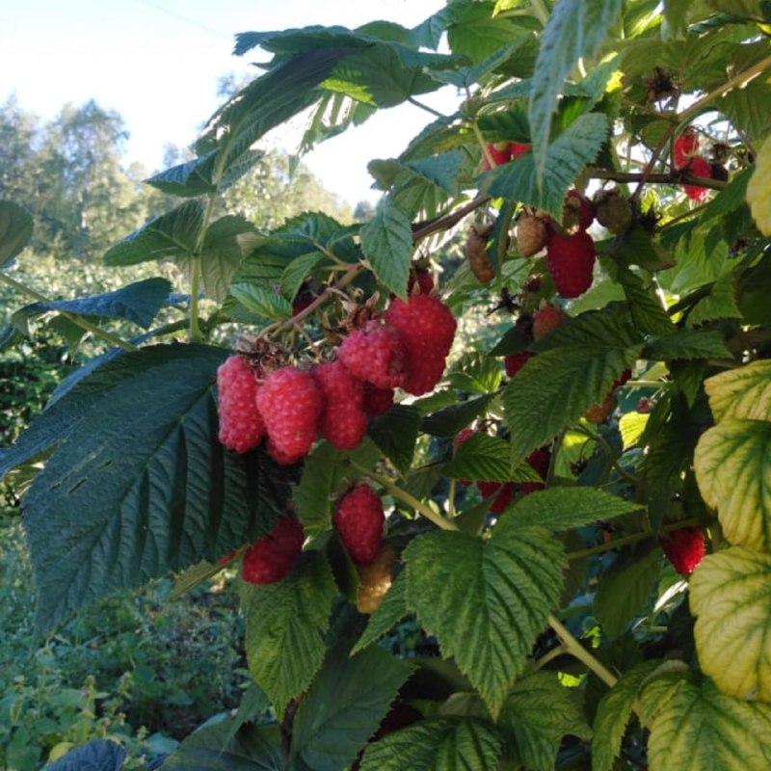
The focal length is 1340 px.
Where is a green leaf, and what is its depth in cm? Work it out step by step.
Pixel: (141, 480)
Endpoints: (37, 628), (225, 351)
Size in pixels = sqrt((225 - 37)^2 + (628 - 351)^2) = 335 px
True size: about 8.2 cm
Depth = focal length * true size / size in pixels = 1340 * 8.2 / 335 = 32.8 cm
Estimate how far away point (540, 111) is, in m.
0.247
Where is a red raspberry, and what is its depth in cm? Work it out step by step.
Pixel: (423, 339)
Endpoints: (419, 295), (427, 392)
Size in pixels = sqrt((427 - 419)^2 + (392 - 295)^2) = 97 px
True size: about 2.5 cm
Depth = focal length * true size / size in pixels = 1340 * 2.5 / 97 = 34.5 cm
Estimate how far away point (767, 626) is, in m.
0.290
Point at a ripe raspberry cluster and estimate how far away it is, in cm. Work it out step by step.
Pixel: (336, 383)
Endpoints: (221, 437), (456, 325)
Size in pixels = sqrt((456 - 221)^2 + (437 - 325)^2) = 260 px
True size: about 6.5 cm
Depth = focal length * true size / size in pixels = 1340 * 6.5 / 260 = 33.5 cm
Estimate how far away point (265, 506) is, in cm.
33.6
